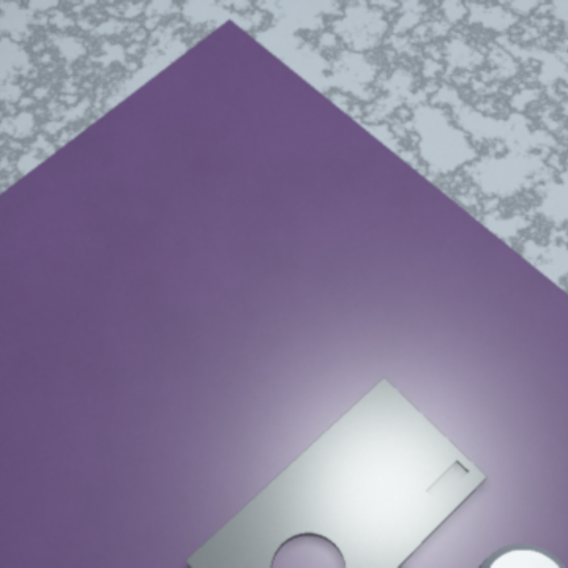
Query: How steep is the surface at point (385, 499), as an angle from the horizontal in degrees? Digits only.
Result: 0
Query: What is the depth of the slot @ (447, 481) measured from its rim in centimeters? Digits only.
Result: 0.5
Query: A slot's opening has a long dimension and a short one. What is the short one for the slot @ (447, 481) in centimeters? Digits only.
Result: 1.1
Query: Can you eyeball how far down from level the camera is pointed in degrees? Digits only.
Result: 65
